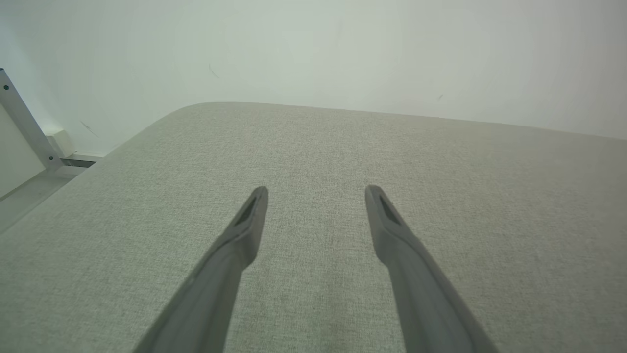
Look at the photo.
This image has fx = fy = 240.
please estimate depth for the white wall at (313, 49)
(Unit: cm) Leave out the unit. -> 55.4
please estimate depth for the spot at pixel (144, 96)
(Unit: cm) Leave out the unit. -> 65.0
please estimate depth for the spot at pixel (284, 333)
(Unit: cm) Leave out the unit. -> 15.6
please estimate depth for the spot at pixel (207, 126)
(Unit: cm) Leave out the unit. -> 37.4
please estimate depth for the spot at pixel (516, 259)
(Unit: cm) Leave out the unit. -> 19.6
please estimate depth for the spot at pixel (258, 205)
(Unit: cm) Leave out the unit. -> 9.4
